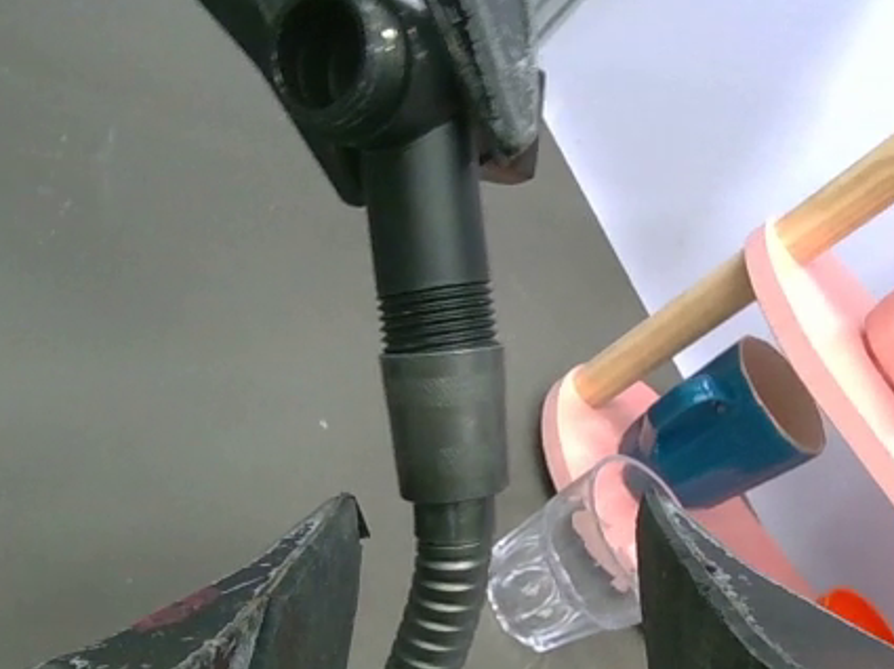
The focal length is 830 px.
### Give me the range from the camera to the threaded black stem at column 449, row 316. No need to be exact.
14 centimeters

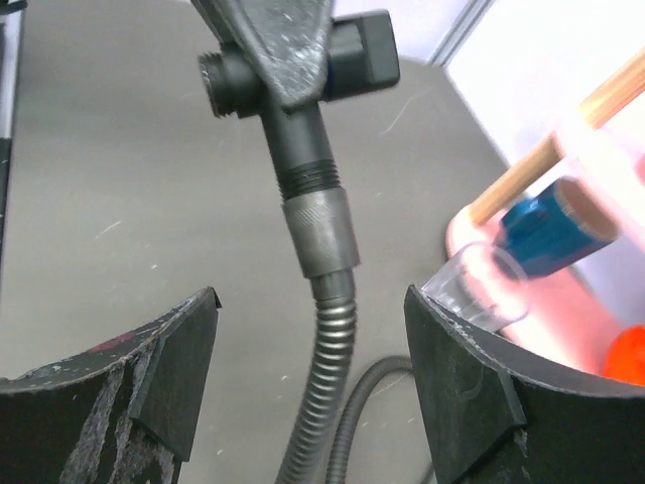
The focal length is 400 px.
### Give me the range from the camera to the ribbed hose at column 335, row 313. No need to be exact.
13 centimeters

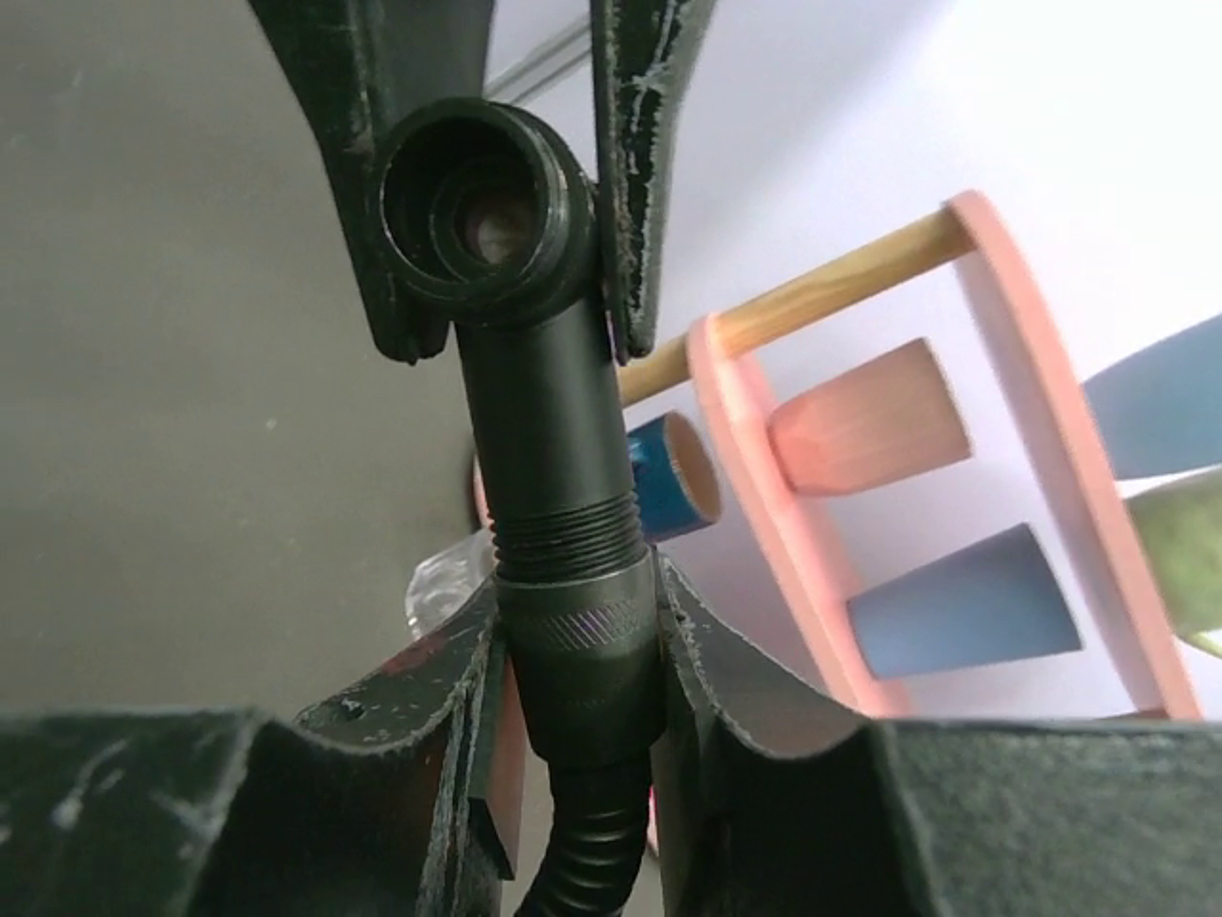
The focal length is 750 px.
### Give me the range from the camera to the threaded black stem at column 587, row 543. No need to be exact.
10 centimeters

